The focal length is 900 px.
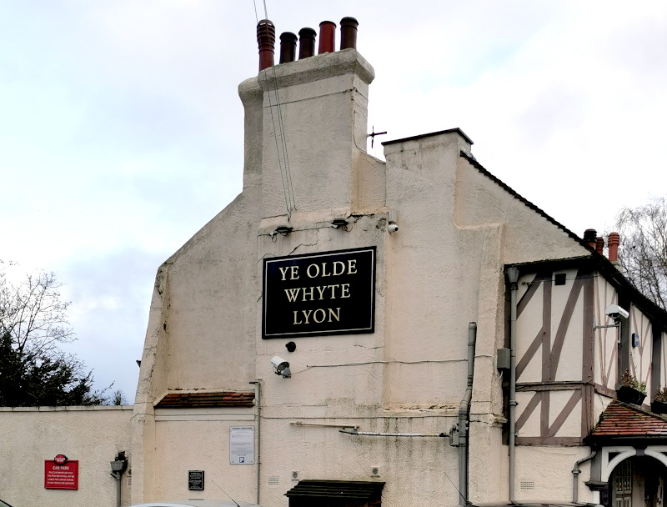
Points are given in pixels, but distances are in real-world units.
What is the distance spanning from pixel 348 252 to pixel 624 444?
551 cm

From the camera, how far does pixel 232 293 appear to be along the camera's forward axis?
56.5 ft

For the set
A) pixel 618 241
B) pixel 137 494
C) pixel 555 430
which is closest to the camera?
pixel 555 430

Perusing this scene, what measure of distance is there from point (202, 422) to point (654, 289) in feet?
63.9

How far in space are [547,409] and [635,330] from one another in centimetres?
447

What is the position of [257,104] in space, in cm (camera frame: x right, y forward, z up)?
(-150, 1773, 293)

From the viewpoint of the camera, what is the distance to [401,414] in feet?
48.6

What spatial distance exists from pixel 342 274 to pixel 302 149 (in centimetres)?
254

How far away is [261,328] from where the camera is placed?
16500 mm

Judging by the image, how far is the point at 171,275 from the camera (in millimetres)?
18000

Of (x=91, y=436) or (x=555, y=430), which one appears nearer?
(x=555, y=430)

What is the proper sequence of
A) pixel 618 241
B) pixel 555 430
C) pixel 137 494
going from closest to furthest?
1. pixel 555 430
2. pixel 137 494
3. pixel 618 241

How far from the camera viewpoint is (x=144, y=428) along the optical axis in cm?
1698

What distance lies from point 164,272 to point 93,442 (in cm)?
371

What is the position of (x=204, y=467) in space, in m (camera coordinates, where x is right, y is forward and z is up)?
(-2.39, 16.67, -3.96)

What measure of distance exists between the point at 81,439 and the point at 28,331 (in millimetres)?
13653

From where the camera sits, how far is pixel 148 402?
1712cm

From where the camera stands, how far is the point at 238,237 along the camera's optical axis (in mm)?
17328

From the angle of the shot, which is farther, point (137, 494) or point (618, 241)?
point (618, 241)

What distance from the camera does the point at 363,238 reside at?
15.7 meters

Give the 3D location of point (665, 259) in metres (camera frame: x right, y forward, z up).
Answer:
(11.15, 30.22, -0.21)

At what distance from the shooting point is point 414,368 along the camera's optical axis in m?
15.2

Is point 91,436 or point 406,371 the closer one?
point 406,371
